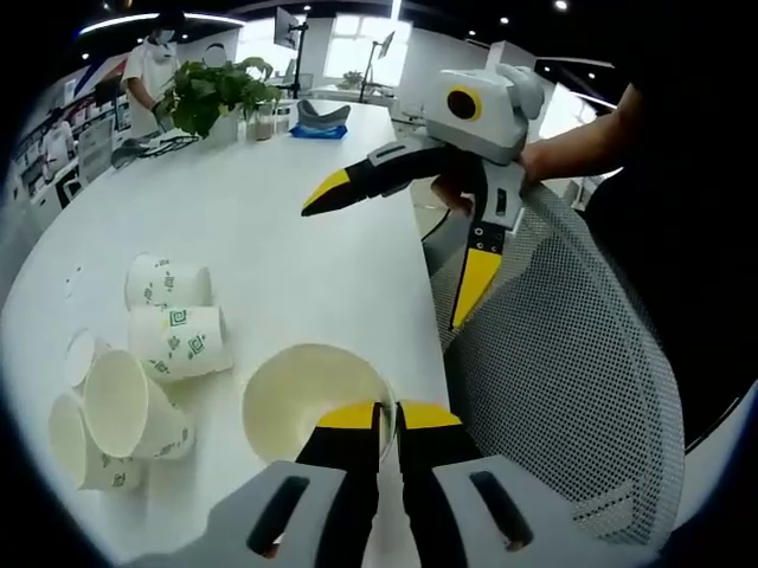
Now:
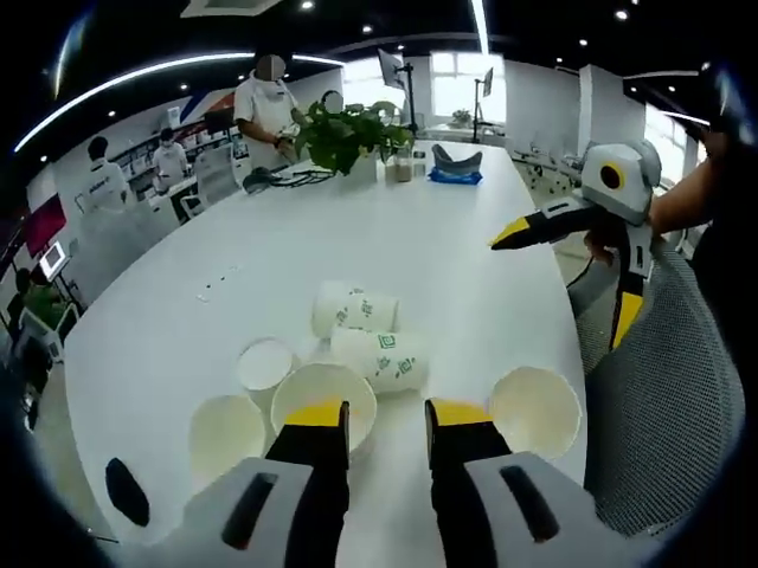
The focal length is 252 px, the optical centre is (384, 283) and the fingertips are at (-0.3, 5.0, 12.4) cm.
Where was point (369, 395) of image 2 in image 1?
[145, 383]
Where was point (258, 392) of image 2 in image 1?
[76, 388]
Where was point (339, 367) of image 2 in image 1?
[123, 353]
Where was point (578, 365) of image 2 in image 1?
[433, 334]
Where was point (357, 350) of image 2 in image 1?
[148, 332]
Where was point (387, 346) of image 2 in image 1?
[178, 322]
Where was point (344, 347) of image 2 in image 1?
[135, 329]
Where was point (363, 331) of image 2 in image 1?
[160, 309]
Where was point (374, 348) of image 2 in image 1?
[165, 327]
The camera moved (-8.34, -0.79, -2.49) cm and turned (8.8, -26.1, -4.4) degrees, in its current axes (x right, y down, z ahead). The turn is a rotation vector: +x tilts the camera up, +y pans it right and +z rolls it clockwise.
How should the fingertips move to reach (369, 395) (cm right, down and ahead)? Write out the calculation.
Match in image 1: (145, 383)
Lens distortion: too large to triangulate
Depth by eye ≈ 15.4 cm
Right of the camera ≈ -1.0 cm
Down from the camera ≈ 7.4 cm
Offset = (right, down, depth) − fingertips = (-1.0, 7.4, 15.4) − (-0.3, 5.0, 12.4) = (-0.7, 2.4, 3.0) cm
Between the fingers? no
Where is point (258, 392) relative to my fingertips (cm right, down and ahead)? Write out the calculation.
Match in image 1: (76, 388)
Lens distortion: too large to triangulate
Depth by eye ≈ 15.4 cm
Right of the camera ≈ -9.1 cm
Down from the camera ≈ 8.0 cm
Offset = (right, down, depth) − fingertips = (-9.1, 8.0, 15.4) − (-0.3, 5.0, 12.4) = (-8.8, 3.0, 3.0) cm
Between the fingers? no
